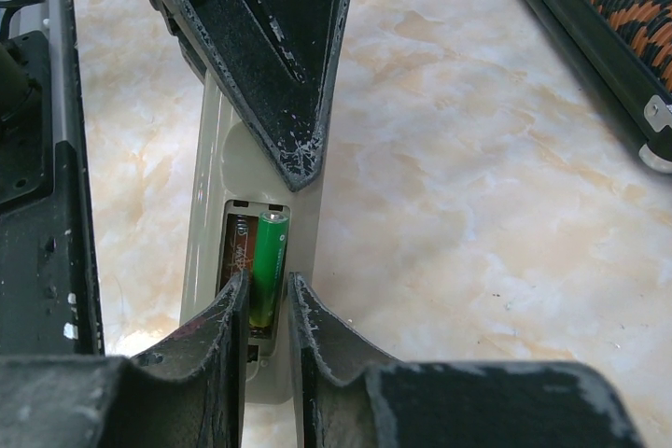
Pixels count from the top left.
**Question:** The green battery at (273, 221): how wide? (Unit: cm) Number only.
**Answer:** 1.1

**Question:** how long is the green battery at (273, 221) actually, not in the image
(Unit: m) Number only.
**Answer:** 0.044

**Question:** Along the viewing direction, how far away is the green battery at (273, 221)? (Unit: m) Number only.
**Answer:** 0.141

